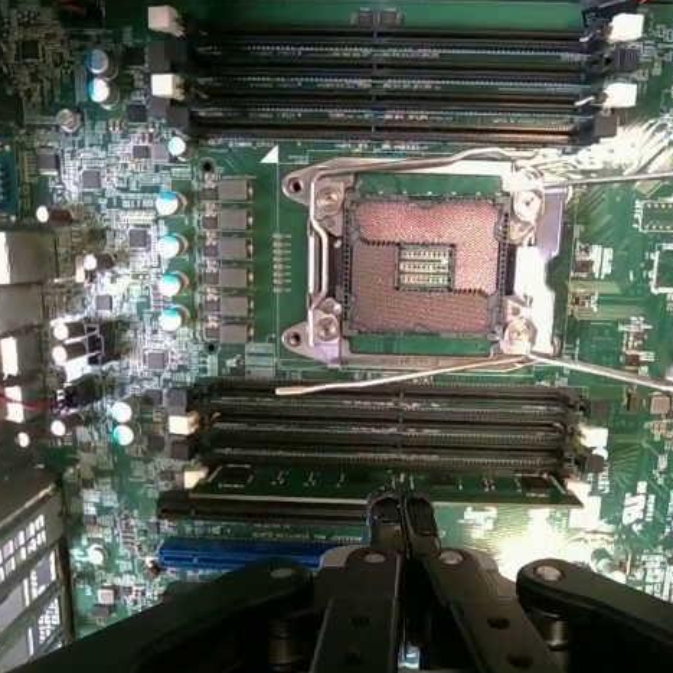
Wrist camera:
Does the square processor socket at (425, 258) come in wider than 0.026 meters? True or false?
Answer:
True.
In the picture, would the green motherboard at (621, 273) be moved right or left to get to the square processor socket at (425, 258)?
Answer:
Left.
